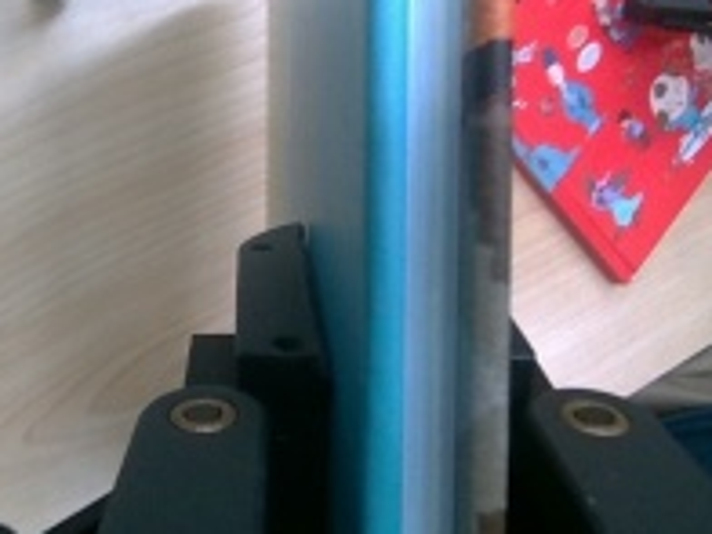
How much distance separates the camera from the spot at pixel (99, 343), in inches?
12.5 inches.
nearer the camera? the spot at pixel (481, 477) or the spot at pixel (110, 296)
The spot at pixel (481, 477).
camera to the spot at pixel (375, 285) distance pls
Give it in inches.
2.6 inches.
